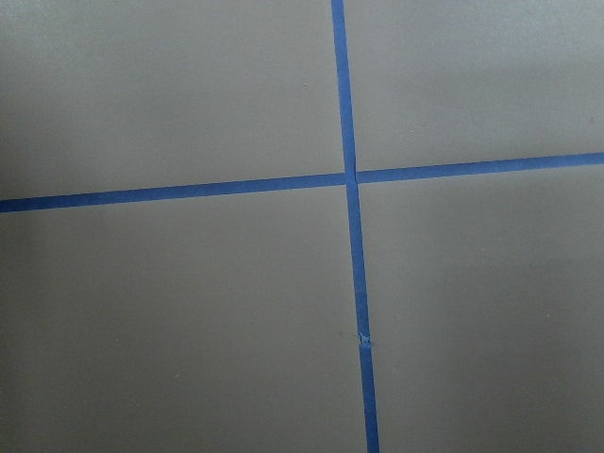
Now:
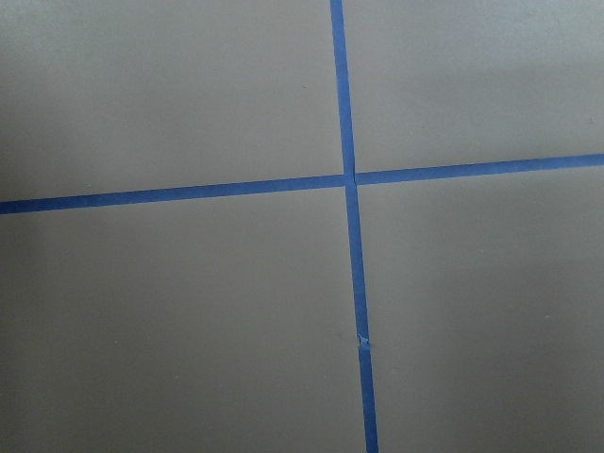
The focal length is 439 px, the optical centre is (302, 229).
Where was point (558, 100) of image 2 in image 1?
[559, 99]
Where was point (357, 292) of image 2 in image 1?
[358, 290]
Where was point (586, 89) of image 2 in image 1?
[587, 87]
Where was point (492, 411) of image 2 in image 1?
[493, 409]
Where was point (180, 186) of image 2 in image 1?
[181, 184]
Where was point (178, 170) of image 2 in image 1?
[179, 168]
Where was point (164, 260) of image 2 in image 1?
[165, 259]
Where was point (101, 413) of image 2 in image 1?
[101, 412]
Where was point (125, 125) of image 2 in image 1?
[126, 123]
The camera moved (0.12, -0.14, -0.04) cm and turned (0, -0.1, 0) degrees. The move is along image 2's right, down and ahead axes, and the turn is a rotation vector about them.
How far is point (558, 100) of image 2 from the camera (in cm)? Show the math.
Same point in image 1: (559, 99)
Lens distortion: small
Corrected for the turn = (559, 99) rotated by (0, 0.1, 0) degrees = (560, 99)
Shift in x = 560 − 558 = 2 px, too small to triangulate
Estimated depth ≈ 36.3 cm
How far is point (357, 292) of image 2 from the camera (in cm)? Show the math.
Same point in image 1: (358, 290)
Lens distortion: small
Corrected for the turn = (358, 290) rotated by (0, 0.1, 0) degrees = (359, 290)
Shift in x = 359 − 357 = 2 px, too small to triangulate
Estimated depth ≈ 36.1 cm
